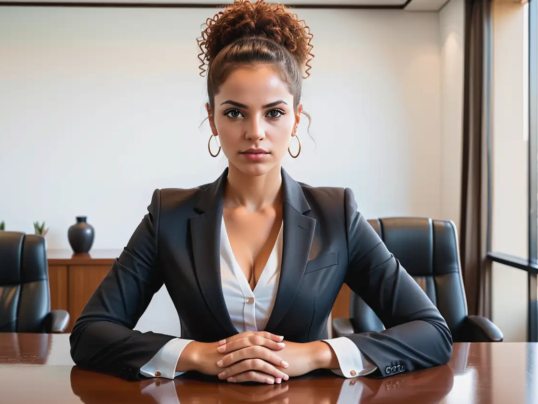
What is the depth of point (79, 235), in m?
4.430
